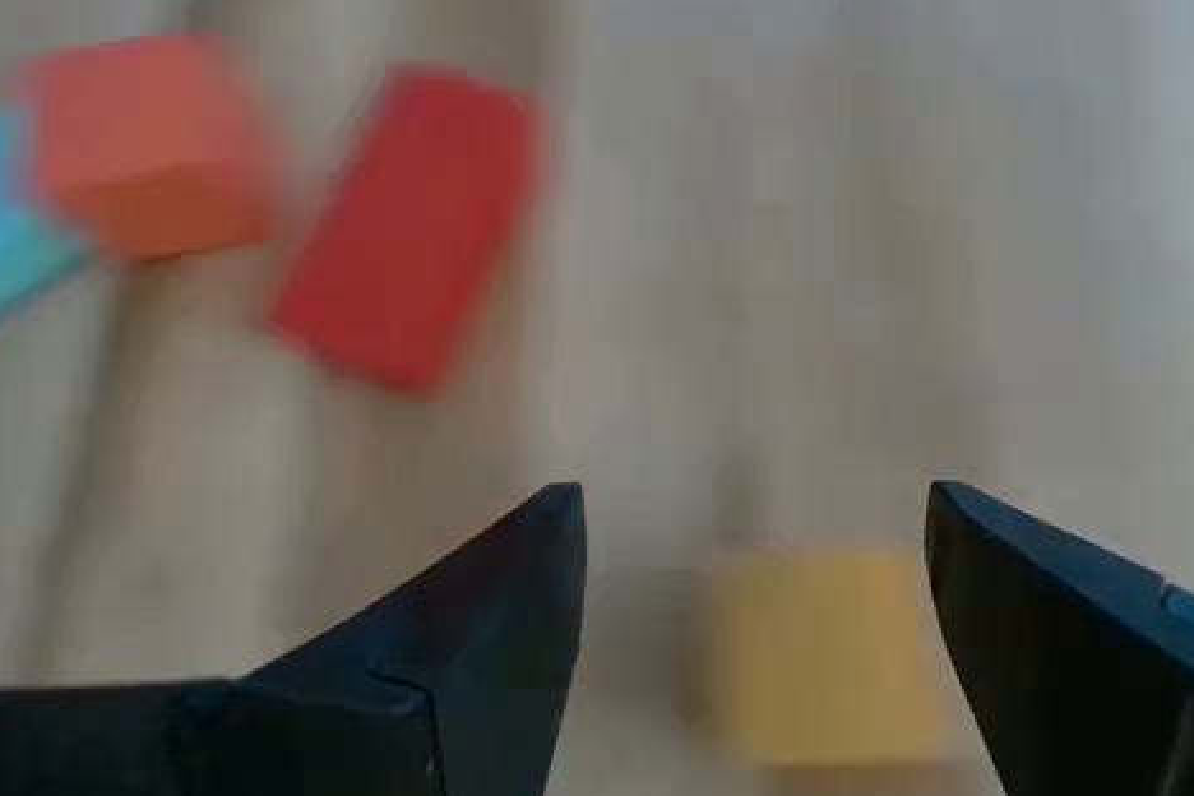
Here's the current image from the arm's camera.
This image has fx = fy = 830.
**What vertical direction in the picture is the red block near x=391, y=271 from the small yellow block near x=827, y=695, up or down?**
up

**To end up at the red block near x=391, y=271, should the orange block near x=151, y=154 be nudged left or right?**
right

**Keeping the small yellow block near x=827, y=695 where it is, which way must the orange block near x=151, y=154 be moved to reach it, right or left?**
right

**Does the small yellow block near x=827, y=695 need to move down or up in the image so that it reaches the orange block near x=151, y=154?**
up

**Is the red block near x=391, y=271 wider than a width of 66 mm? Answer yes or no.**
no

